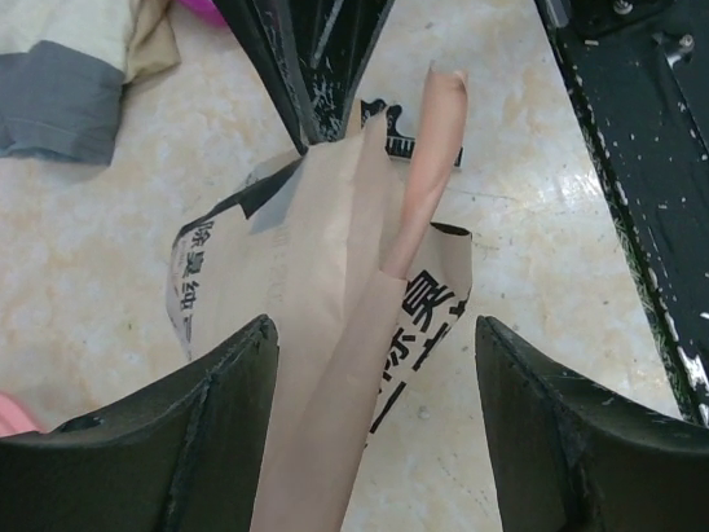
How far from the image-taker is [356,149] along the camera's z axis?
16.6cm

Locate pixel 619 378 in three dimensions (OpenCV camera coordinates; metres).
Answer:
(0.177, 0.075, 0.330)

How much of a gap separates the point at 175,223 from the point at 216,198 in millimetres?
46

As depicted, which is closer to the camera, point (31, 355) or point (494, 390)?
point (494, 390)

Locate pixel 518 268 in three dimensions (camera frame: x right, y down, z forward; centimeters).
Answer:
(11.9, 0.2, 36.4)

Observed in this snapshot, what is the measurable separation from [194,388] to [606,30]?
40.5 centimetres

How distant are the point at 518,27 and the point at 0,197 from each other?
53.4 cm

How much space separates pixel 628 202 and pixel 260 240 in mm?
285

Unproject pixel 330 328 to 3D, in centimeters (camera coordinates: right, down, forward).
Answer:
(-0.7, 1.8, 14.7)

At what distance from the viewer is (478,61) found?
406 millimetres

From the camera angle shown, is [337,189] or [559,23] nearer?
[337,189]

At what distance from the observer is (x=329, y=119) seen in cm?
19.3

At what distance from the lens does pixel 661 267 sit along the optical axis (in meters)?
0.334

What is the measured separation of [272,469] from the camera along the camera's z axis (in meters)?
0.146

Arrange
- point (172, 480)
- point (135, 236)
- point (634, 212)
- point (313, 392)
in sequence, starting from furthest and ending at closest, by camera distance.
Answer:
point (135, 236)
point (634, 212)
point (313, 392)
point (172, 480)

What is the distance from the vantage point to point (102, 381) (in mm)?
453

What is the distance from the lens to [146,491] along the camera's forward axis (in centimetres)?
6.8

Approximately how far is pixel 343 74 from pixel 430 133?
66 mm

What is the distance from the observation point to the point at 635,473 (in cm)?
5.6

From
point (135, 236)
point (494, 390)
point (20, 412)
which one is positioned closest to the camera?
point (494, 390)

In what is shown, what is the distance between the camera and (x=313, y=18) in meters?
0.180

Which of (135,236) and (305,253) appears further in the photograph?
(135,236)

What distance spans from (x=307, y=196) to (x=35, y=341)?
436mm
